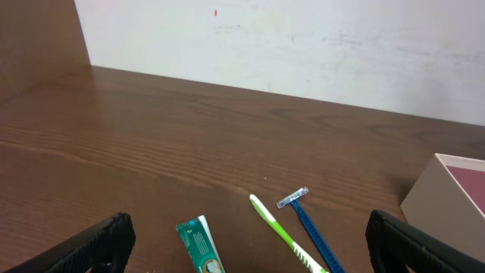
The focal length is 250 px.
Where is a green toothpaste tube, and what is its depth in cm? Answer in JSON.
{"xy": [194, 231], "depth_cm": 26.4}
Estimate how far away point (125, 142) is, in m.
0.402
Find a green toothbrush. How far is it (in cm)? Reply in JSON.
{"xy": [308, 262], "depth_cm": 24.5}
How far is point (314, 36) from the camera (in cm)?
52.5
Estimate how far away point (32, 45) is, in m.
0.516
